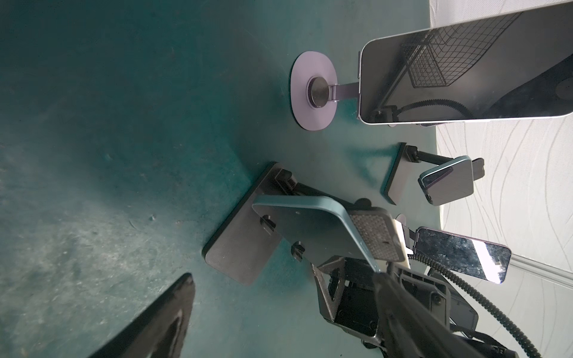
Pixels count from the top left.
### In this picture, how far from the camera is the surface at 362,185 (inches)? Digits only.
13.6

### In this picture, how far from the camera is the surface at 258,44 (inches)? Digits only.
7.4

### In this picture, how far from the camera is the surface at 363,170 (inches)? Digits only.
13.4

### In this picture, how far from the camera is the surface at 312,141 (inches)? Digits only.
10.0

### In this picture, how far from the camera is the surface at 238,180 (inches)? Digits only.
7.7

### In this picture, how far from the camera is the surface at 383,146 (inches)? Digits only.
14.7

